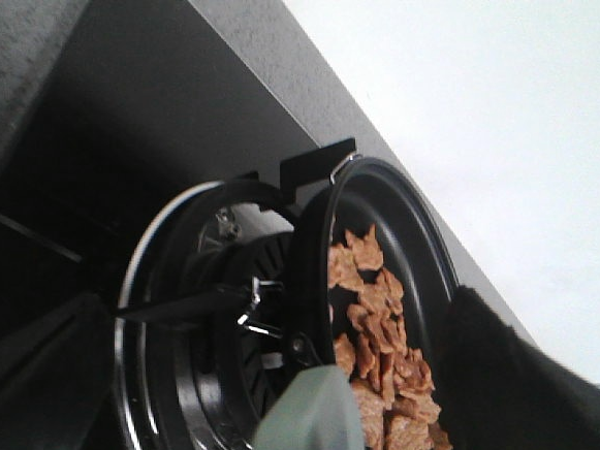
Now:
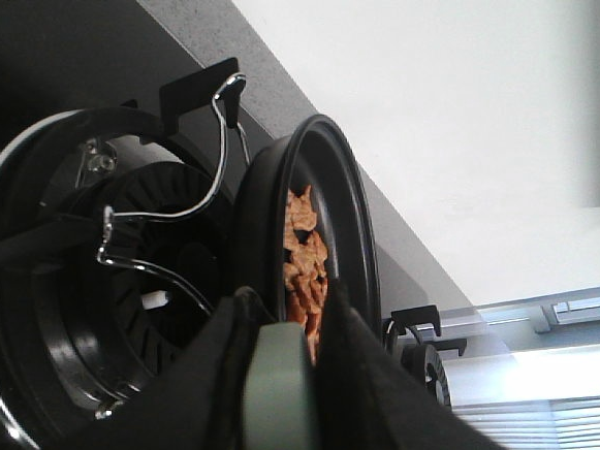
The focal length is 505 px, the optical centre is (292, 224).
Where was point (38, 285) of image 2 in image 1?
[177, 341]
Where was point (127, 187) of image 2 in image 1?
[255, 254]
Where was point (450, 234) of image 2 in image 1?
[546, 309]
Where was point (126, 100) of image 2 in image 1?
[250, 172]
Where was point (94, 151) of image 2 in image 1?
[226, 218]
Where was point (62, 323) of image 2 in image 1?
[191, 377]
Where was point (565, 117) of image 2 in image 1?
out of view
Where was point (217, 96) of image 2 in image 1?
[335, 172]
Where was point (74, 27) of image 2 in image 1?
[213, 108]
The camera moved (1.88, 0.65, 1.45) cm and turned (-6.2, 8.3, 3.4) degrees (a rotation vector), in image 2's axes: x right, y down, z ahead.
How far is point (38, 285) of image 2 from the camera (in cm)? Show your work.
Same point in image 1: (177, 341)
Lens distortion: small
Without the rotation = (177, 341) rotated by (6.2, -8.3, -3.4) degrees = (106, 297)
Shift in x = 106 - 38 = 68 px
Pixels from centre = 106 - 292 = -186 px
Depth = (focal length * move right - pixels from centre * move ahead) / shift = (505 * 1.88 - (-186) * 1.45) / 68 = (949.4 - (-269.7)) / 68 = 1219.1 / 68 = 17.9 cm
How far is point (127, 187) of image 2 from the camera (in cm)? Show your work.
Same point in image 1: (255, 254)
Lens distortion: small
Without the rotation = (255, 254) rotated by (6.2, -8.3, -3.4) degrees = (180, 204)
Shift in x = 180 - 127 = 53 px
Pixels from centre = 180 - 292 = -112 px
Depth = (focal length * move right - pixels from centre * move ahead) / shift = (505 * 1.88 - (-112) * 1.45) / 53 = (949.4 - (-162.4)) / 53 = 1111.8 / 53 = 21.0 cm
